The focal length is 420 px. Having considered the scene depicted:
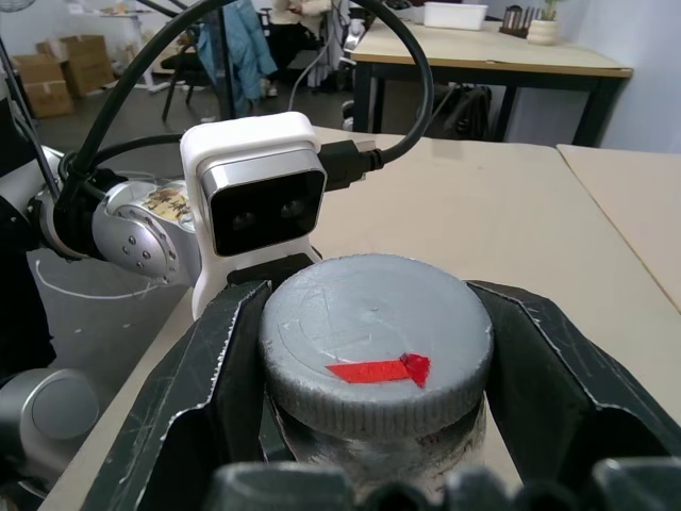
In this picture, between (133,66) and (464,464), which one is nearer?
(464,464)

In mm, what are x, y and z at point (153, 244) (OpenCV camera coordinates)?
(-103, -5, 239)

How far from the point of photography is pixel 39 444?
0.33 m

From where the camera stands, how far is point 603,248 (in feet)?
1.37

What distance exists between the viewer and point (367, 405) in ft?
0.22

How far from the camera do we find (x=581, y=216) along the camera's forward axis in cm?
47.3

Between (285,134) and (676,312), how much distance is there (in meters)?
0.37

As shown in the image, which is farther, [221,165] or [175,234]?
[175,234]

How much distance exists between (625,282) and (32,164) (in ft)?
1.61

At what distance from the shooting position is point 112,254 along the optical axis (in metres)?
0.26

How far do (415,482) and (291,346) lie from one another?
0.109 feet

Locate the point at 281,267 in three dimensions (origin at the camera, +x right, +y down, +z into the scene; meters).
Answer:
(-0.022, 0.006, 0.180)

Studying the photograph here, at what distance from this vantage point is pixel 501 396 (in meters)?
0.08

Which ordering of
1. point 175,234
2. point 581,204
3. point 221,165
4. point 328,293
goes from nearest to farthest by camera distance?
point 328,293
point 221,165
point 175,234
point 581,204

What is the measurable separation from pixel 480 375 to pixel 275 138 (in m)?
0.10

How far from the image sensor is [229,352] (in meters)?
0.07

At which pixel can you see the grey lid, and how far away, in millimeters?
(372, 320), 82 millimeters

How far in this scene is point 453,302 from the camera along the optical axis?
8.7 cm
